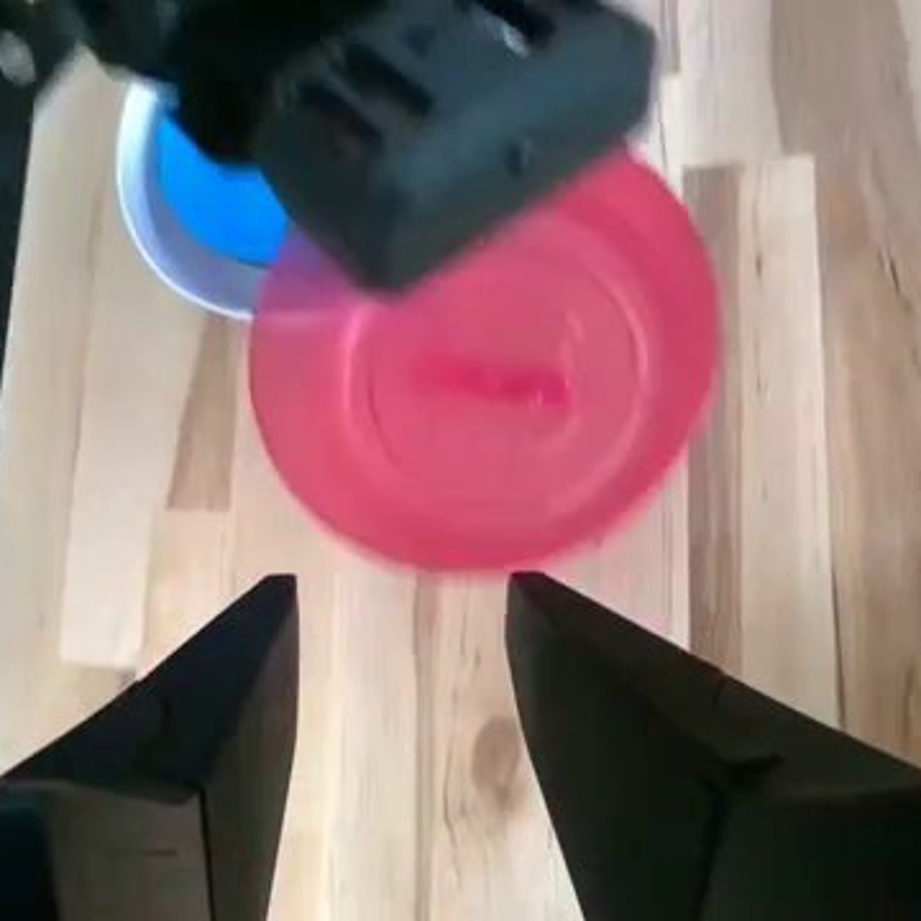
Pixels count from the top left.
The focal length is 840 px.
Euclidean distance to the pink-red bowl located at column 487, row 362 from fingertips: 146 millimeters.
